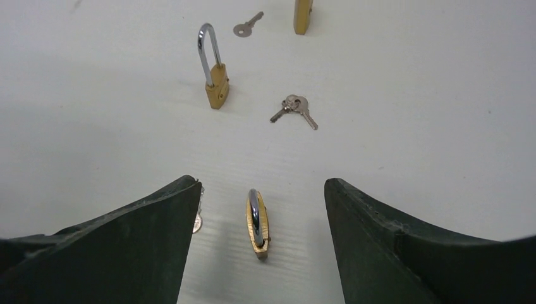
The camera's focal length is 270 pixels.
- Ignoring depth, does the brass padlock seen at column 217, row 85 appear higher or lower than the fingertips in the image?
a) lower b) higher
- b
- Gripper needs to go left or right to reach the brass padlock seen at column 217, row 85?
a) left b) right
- a
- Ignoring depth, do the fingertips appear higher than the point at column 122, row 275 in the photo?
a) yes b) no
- a
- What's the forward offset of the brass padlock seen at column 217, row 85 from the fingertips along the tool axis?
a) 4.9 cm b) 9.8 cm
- b
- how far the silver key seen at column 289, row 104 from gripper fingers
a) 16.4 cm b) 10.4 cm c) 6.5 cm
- b
